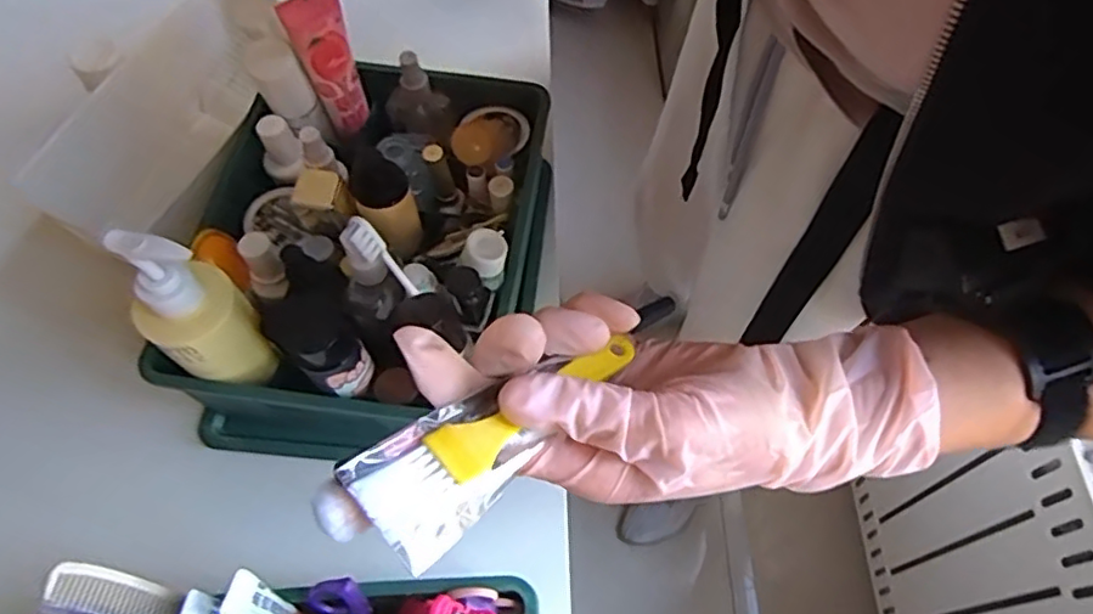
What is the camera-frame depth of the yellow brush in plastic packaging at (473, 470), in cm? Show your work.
Edge pixels: (401, 559), (628, 334)
Actual span across the line of sight ≈ 11.2 cm
Span in the image = sqrt((628 - 401)^2 + (559 - 334)^2) = 320 px
Focal length ≈ 690 px
Distance from the camera = focal length * actual span / span in the image = 690 * 11.2 / 320 = 24.1 cm
